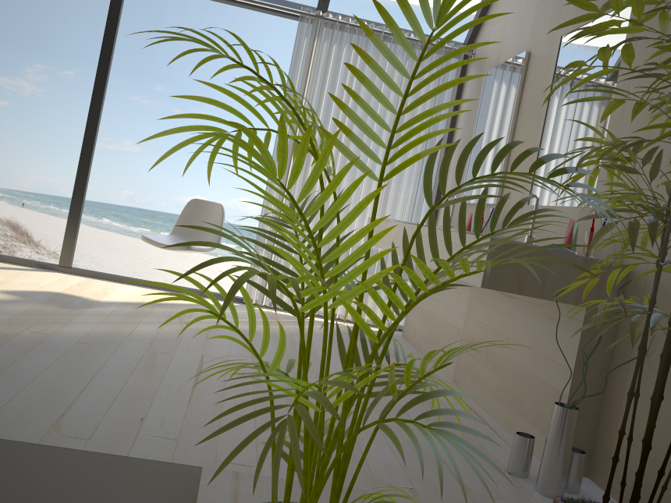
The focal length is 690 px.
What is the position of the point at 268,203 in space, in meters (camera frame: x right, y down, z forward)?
(-0.46, -0.33, 4.75)

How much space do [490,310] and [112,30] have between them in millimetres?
3158

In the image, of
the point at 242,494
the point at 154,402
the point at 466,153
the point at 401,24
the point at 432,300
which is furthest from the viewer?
the point at 401,24

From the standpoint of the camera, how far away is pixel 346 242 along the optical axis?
3.52 feet

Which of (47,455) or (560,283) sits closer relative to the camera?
(47,455)

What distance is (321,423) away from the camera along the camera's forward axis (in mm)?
1148

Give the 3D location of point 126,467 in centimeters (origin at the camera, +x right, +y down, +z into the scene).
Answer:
(-56, 58, 189)

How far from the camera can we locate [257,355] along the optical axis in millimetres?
1146

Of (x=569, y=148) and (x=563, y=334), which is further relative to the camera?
(x=569, y=148)

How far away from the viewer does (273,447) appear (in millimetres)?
1159

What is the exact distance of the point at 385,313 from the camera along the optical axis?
1104 mm

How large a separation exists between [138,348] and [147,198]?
12110 mm

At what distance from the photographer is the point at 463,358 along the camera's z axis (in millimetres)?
3583

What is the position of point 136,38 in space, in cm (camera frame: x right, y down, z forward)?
(-414, -444, 1425)

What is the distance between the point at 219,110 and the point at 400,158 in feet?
34.8

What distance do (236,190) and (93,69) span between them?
3.82m

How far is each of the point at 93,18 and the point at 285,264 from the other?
11224mm

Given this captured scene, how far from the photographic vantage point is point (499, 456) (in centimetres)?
255

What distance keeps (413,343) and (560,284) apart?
86.1 inches

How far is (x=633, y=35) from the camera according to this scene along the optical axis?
8.88ft

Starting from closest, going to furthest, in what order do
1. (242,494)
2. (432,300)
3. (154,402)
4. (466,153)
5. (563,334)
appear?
(466,153) → (242,494) → (154,402) → (563,334) → (432,300)

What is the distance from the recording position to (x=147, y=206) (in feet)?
48.2

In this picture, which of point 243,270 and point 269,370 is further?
point 243,270
